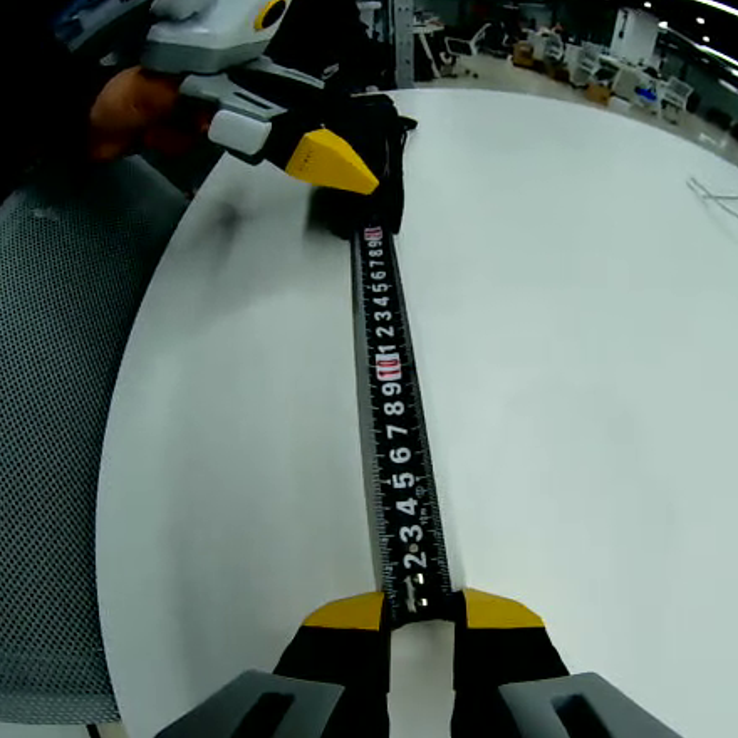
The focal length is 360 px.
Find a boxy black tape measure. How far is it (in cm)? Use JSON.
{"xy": [403, 498], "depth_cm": 11.9}
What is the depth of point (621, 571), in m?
0.125
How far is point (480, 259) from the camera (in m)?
0.189
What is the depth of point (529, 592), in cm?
12.4
